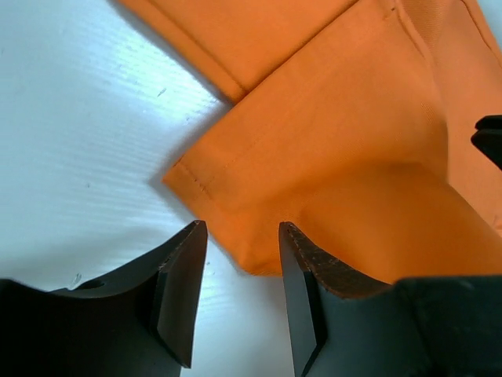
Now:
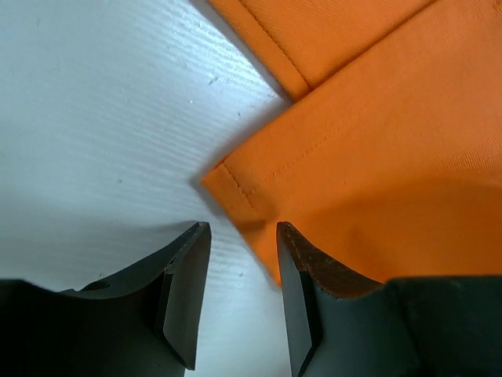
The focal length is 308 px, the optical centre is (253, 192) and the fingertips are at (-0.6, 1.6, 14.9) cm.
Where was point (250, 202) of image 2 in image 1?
[208, 194]
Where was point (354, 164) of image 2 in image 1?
[292, 153]
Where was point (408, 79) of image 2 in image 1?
[326, 80]
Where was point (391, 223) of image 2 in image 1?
[332, 203]
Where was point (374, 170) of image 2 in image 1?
[310, 158]
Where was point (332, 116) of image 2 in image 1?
[268, 114]
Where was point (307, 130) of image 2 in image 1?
[248, 128]
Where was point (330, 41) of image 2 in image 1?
[256, 53]
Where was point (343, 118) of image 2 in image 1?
[277, 115]
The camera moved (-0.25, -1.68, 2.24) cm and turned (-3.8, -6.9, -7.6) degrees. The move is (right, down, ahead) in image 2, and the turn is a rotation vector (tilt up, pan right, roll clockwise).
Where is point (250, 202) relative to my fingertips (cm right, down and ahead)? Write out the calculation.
Same point in image 1: (208, 194)
Lens distortion: small
Without the rotation = (208, 194) rotated by (3.8, 6.9, 7.6) degrees = (247, 170)
Shift in y = 170 - 202 = -32 px
Pixels from centre = 170 - 192 = -22 px
Depth = (focal length * move down - pixels from centre * move ahead) / shift = (308 * (-1.68) - (-22) * 2.24) / (-32) = (-517.44 - (-49.28)) / (-32) = -468.16 / (-32) = 14.6 cm
Right of the camera = (x - centre x) * depth / focal length = (250 - 253) * 14.6 / 308 = -0.1 cm
Down from the camera = (y - centre y) * depth / focal length = (202 - 192) * 14.6 / 308 = 0.5 cm
From the fingertips = (right, down, depth) - fingertips = (-0.1, 0.5, 14.6) - (-0.6, 1.6, 14.9) = (0.5, -1.1, -0.3) cm
Between the fingers? maybe
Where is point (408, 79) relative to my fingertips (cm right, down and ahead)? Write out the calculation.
Same point in image 1: (326, 80)
Lens distortion: small
Without the rotation = (326, 80) rotated by (3.8, 6.9, 7.6) degrees = (386, 65)
Shift in x = 386 - 408 = -22 px
Pixels from centre = 386 - 253 = 133 px
Depth = (focal length * move right - pixels from centre * move ahead) / shift = (308 * (-0.25) - 133 * 2.24) / (-22) = (-77 - 297.92) / (-22) = -374.92 / (-22) = 17.0 cm
Right of the camera ~ 8.7 cm
Down from the camera ~ -6.3 cm
From the fingertips = (right, down, depth) - fingertips = (8.7, -6.3, 17.0) - (-0.6, 1.6, 14.9) = (9.3, -7.9, 2.1) cm
Between the fingers? no
